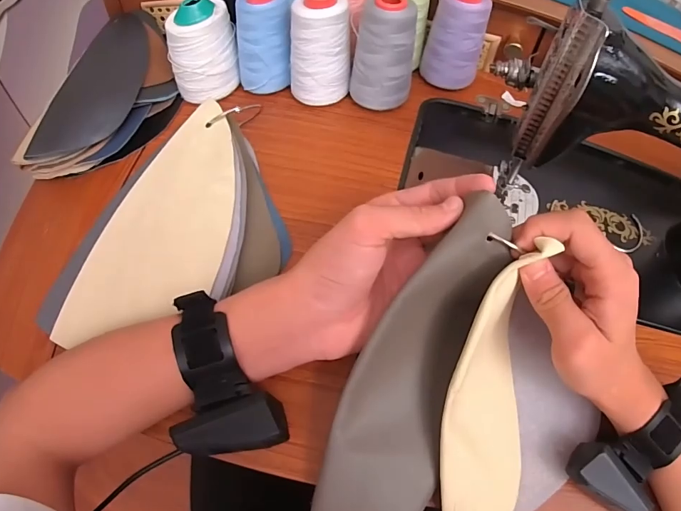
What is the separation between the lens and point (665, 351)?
0.29 m

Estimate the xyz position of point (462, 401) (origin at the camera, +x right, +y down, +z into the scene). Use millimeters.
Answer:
(69, 84, 235)

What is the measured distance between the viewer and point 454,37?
1.150 ft

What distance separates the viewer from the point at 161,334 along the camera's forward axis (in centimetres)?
23.6

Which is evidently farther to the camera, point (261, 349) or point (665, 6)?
point (665, 6)

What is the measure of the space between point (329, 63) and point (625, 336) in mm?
305

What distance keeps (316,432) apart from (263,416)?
5.0 cm

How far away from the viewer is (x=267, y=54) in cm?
36.3

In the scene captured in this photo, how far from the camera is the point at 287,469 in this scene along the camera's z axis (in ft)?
0.84

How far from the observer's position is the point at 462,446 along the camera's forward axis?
23.1cm

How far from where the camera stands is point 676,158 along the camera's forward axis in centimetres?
37.2

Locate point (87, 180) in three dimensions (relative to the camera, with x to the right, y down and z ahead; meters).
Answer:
(-0.256, -0.080, 0.382)

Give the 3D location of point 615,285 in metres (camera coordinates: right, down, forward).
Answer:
(0.140, 0.013, 0.193)

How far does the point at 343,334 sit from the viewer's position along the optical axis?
25.0 cm

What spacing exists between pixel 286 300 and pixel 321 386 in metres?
0.08

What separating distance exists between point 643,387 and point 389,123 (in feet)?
0.98

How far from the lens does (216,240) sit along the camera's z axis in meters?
0.30

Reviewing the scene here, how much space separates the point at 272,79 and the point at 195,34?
0.09m

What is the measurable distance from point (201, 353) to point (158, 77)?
0.30 m
